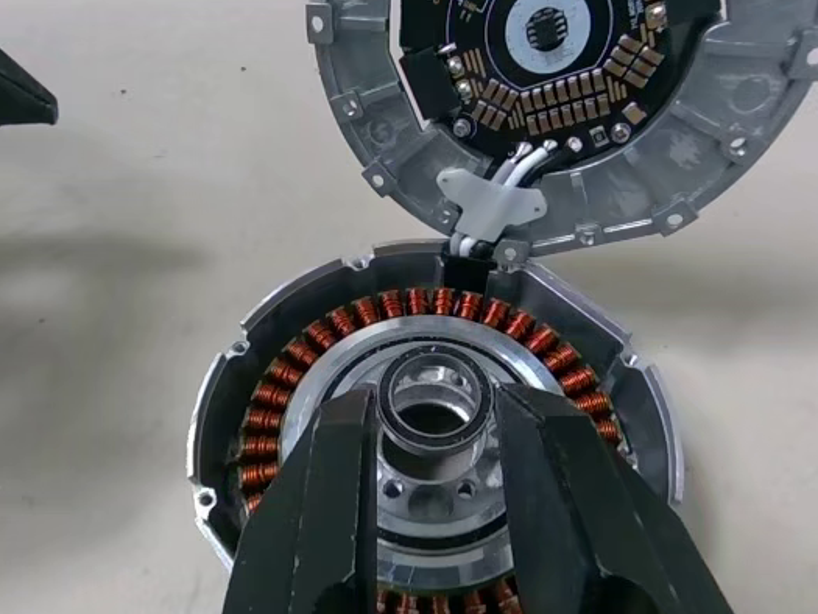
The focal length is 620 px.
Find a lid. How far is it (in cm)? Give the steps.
Pixel: (560, 108)
Opposite edges: (335, 115), (792, 115)
Span in the image = 792 - 335 = 457 px
Physical span ≈ 8.4 cm
Distance from the camera = focal length * physical span / span in the image = 620 * 8.4 / 457 = 11.4 cm
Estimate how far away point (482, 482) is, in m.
0.107
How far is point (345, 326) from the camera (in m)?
0.130
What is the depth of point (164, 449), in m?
0.146
